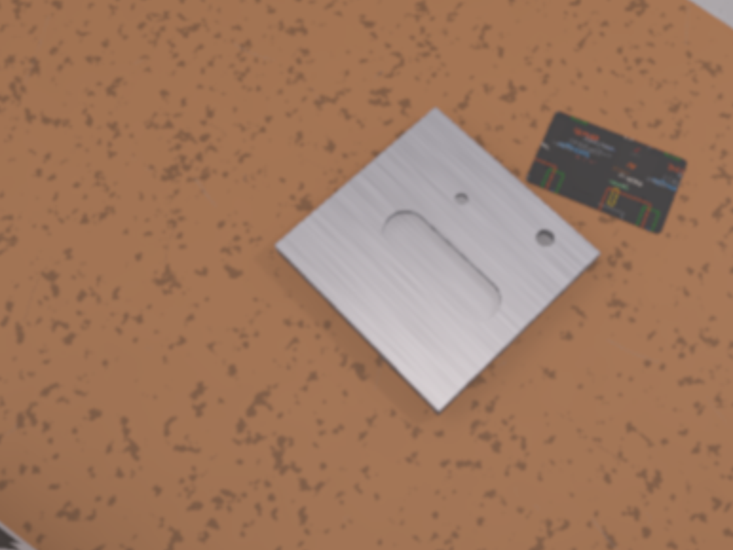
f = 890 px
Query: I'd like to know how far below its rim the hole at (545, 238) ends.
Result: 8 millimeters
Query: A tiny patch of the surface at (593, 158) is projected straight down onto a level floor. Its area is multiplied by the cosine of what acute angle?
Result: 0°
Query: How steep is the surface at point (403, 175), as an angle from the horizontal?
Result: 0°
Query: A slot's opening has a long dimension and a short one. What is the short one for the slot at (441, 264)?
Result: 27 millimeters
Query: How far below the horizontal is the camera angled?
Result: 70°
